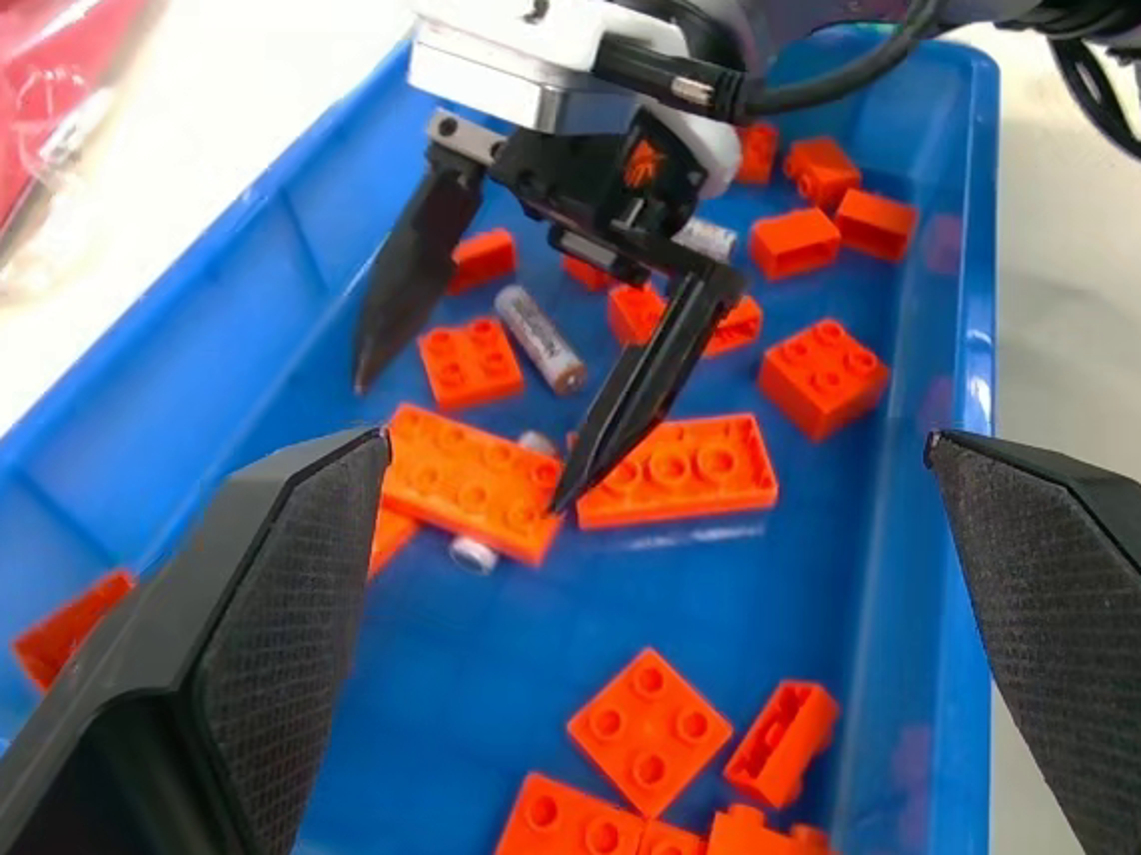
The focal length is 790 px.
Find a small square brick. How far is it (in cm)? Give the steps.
Pixel: (472, 360)
Endpoints: (425, 375), (514, 351)
Span in pixels = sqrt((514 - 425)^2 + (375 - 351)^2) = 92 px
True span ≈ 3.1 cm
Distance = focal length * true span / span in pixels = 790 * 3.1 / 92 = 26.6 cm
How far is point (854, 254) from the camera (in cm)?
31.1
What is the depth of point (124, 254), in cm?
32.1
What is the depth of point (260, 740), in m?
0.064
